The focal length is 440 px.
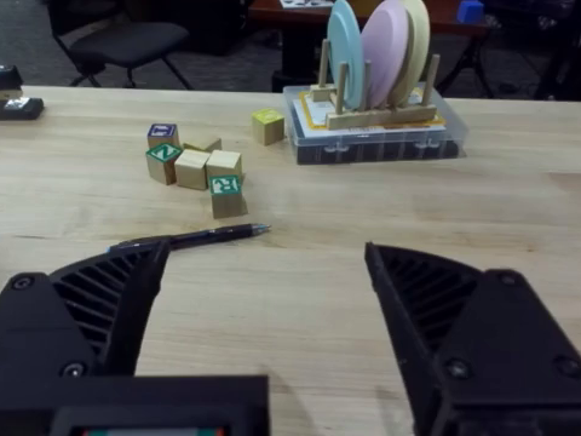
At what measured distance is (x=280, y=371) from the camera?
31.2cm

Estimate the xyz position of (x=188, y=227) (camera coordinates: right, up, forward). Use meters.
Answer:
(-0.098, -0.009, 0.419)

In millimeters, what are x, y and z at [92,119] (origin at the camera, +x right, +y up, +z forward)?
(-259, 129, 564)

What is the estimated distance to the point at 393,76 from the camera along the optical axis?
1.490 feet

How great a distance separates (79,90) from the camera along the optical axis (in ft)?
2.054

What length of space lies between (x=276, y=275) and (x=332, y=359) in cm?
8.8

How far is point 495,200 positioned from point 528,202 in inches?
1.27

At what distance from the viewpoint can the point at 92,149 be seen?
0.512 meters

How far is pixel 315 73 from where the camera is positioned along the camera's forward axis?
1.511m

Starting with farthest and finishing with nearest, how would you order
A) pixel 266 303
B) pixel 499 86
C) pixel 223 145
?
1. pixel 499 86
2. pixel 223 145
3. pixel 266 303

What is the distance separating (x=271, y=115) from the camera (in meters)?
0.526

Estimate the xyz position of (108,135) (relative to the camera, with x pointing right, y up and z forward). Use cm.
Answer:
(-22.7, 10.3, 53.7)

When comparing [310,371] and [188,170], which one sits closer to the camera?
[310,371]

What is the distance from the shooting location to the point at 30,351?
0.109 m

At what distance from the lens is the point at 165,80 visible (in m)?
2.551

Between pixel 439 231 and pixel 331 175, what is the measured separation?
5.14 inches

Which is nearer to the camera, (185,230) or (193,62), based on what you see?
(185,230)

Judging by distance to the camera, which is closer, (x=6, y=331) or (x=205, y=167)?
(x=6, y=331)

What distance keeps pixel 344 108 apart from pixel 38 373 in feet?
1.470

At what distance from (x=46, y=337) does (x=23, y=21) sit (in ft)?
12.843

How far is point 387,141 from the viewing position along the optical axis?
497 millimetres

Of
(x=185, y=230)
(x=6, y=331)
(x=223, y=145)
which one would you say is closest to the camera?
(x=6, y=331)

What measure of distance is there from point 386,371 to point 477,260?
0.147 metres
